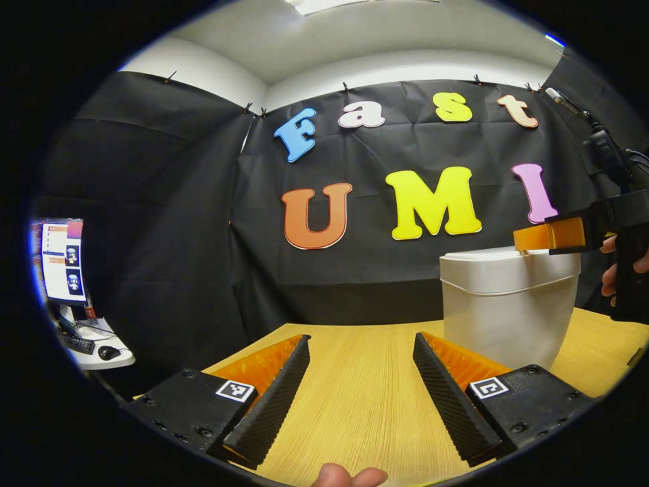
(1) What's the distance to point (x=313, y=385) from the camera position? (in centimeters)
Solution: Roughly 33.6 centimeters
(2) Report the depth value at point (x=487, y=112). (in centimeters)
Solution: Roughly 62.0 centimeters
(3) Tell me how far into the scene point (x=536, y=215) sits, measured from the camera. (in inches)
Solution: Roughly 19.8 inches
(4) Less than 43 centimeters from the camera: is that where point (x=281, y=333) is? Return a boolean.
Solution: False
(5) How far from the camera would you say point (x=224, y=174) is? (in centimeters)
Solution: Roughly 90.0 centimeters
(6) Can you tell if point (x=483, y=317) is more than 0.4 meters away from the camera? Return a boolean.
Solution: False
